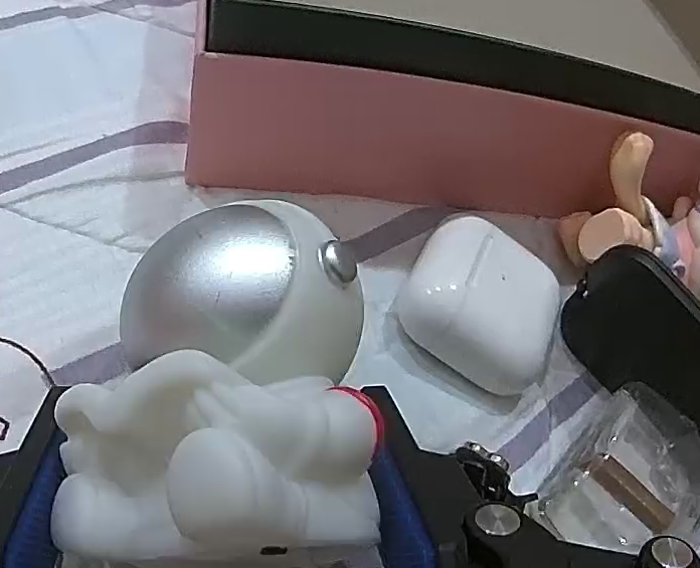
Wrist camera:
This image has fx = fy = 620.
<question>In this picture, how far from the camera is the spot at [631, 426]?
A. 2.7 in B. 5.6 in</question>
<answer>B. 5.6 in</answer>
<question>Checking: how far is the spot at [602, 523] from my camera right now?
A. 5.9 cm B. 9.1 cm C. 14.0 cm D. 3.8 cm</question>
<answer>C. 14.0 cm</answer>
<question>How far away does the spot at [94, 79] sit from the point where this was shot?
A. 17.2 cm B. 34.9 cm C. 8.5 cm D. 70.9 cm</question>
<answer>A. 17.2 cm</answer>
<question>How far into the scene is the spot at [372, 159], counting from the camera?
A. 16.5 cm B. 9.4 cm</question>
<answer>A. 16.5 cm</answer>
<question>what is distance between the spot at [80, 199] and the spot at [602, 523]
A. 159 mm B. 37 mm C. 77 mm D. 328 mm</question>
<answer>A. 159 mm</answer>
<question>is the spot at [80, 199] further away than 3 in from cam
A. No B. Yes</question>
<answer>B. Yes</answer>
